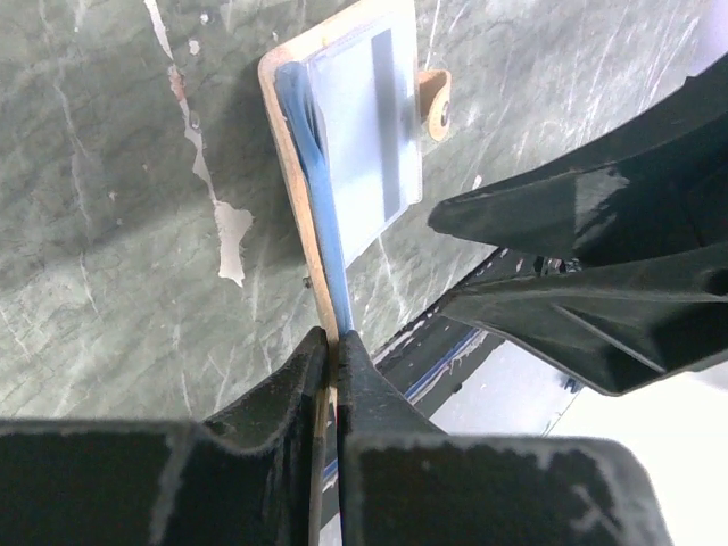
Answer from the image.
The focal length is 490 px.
From the look of it, the surface at (718,443) is 0.924 meters from the camera.
Looking through the camera, the surface at (59,33) is about 0.124 meters away.
The distance between the lens and the surface at (243,389) is 0.232 meters.
